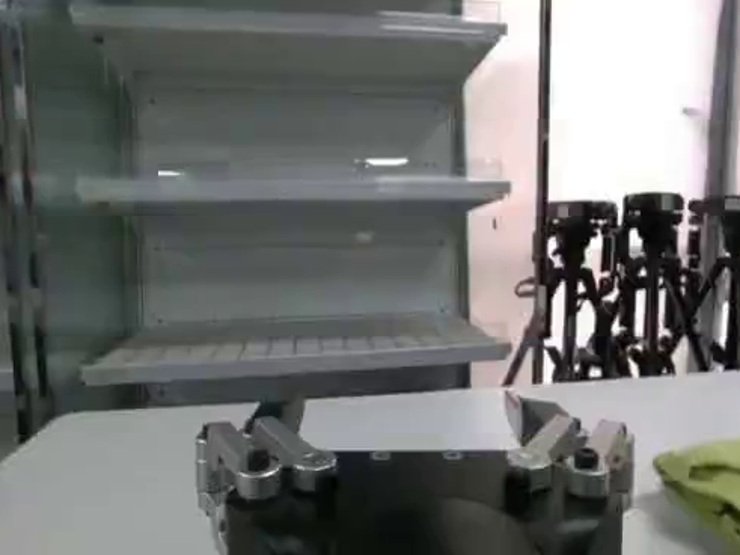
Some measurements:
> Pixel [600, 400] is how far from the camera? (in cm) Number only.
59.3
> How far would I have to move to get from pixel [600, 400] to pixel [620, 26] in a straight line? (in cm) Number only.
162.2
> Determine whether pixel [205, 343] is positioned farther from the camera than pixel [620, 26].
No.
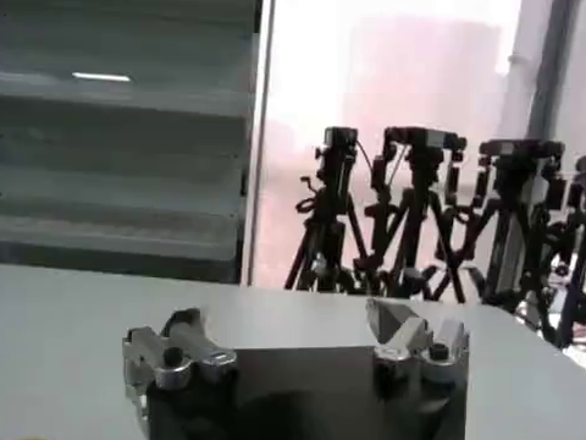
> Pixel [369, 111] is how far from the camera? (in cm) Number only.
152.7
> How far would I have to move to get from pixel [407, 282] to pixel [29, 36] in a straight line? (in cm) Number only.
143.4
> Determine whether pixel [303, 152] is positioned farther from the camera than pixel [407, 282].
Yes.
